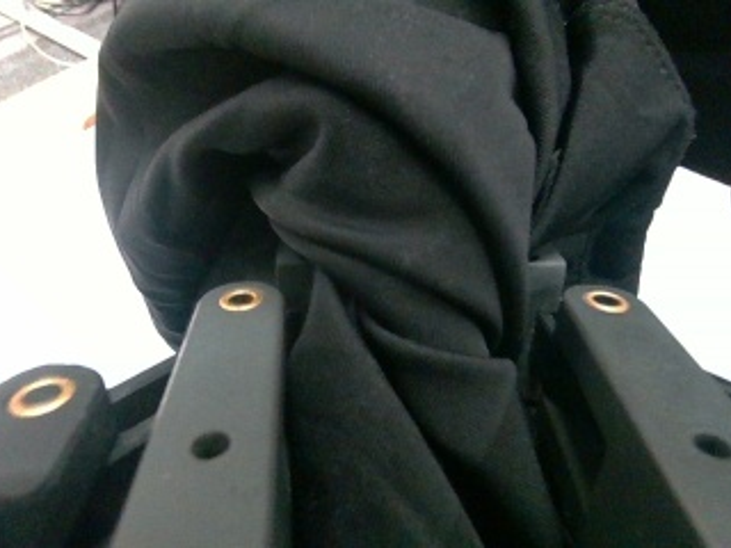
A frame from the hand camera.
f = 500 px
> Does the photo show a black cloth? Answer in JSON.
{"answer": true}
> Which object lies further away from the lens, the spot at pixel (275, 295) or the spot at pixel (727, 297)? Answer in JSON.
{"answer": "spot at pixel (727, 297)"}
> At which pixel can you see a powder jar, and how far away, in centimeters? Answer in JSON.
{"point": null, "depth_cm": null}
